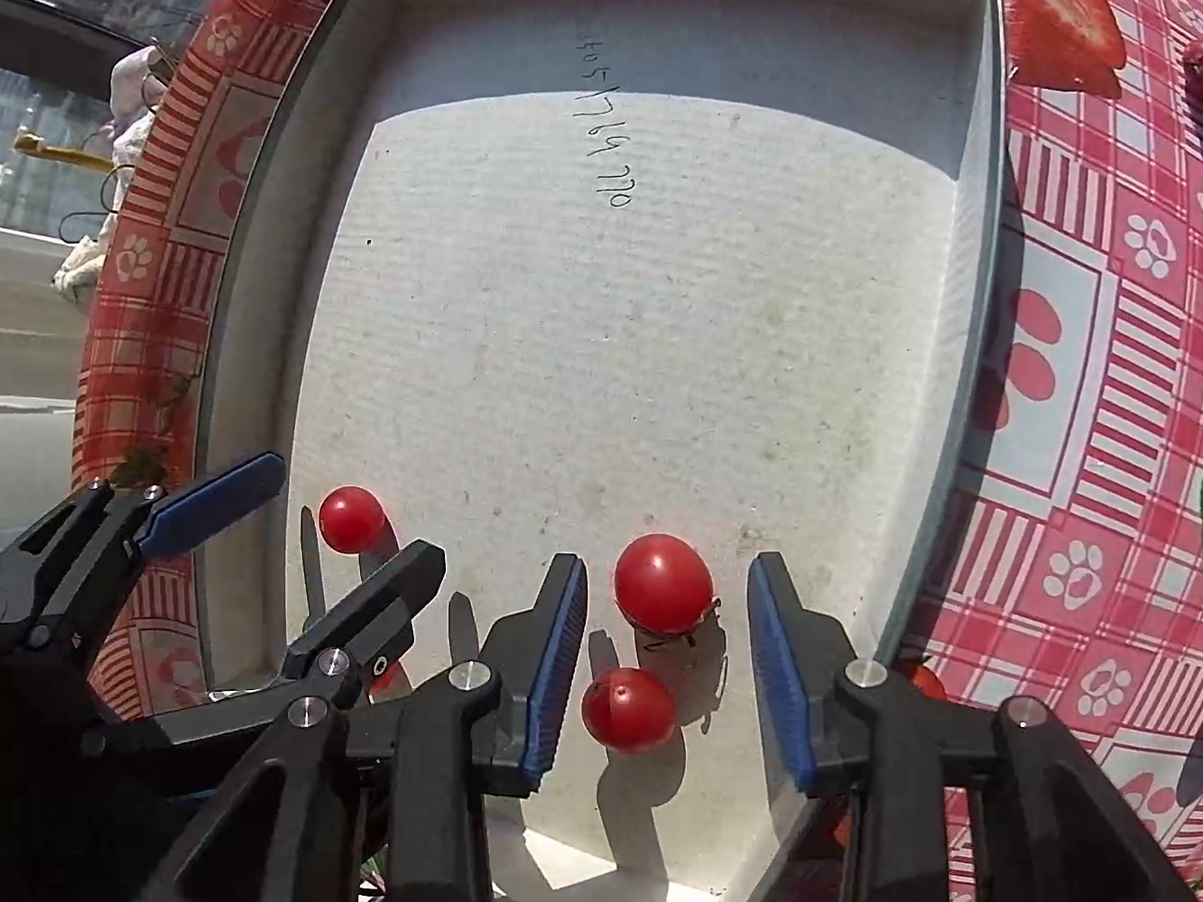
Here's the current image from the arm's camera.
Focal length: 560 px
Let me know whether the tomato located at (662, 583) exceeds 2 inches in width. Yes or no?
no
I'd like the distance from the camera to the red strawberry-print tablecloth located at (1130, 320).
4.2 inches
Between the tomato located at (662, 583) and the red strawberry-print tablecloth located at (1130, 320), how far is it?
5.4 inches
